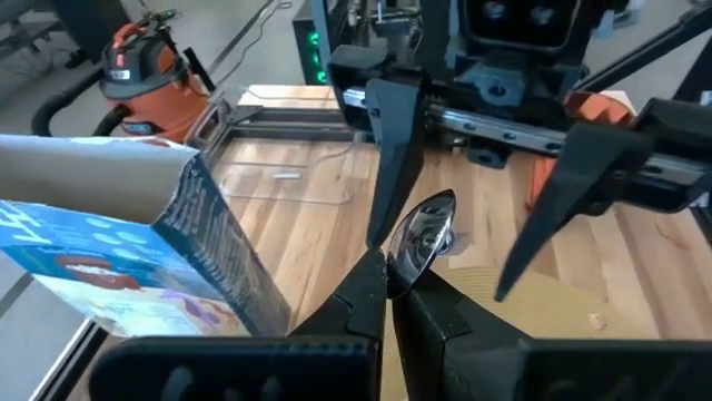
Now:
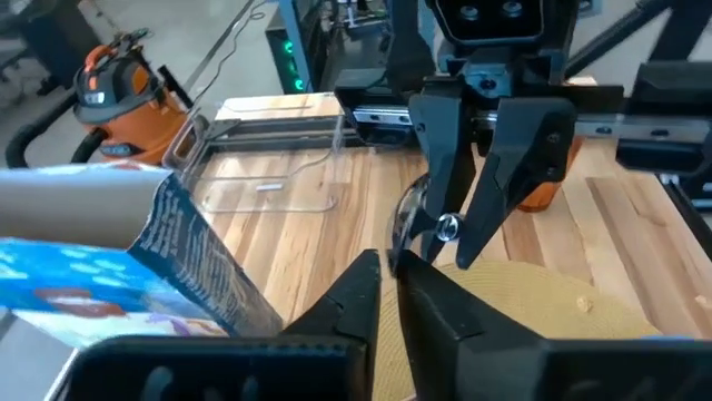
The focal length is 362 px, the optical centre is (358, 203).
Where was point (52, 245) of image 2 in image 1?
[78, 213]
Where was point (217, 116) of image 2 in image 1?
[240, 101]
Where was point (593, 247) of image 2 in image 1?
[610, 263]
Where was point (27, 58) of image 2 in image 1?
[58, 31]
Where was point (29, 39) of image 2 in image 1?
[61, 12]
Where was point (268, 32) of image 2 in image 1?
[295, 22]
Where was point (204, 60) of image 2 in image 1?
[229, 45]
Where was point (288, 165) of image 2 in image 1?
[307, 155]
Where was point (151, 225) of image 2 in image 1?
[176, 202]
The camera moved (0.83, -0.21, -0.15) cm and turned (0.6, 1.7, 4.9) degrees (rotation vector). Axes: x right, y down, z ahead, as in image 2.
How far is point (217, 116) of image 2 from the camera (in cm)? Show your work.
Same point in image 1: (240, 101)
Lens distortion: small
Without the rotation = (240, 101) rotated by (-0.6, -1.7, -4.9) degrees = (220, 115)
Parallax in x = 220 − 217 = 3 px, too small to triangulate
Depth ≈ 76.3 cm
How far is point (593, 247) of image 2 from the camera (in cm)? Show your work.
Same point in image 1: (610, 263)
Lens distortion: small
Without the rotation = (610, 263) rotated by (-0.6, -1.7, -4.9) degrees = (599, 245)
Parallax in x = 599 − 593 = 6 px, too small to triangulate
Depth ≈ 46.1 cm
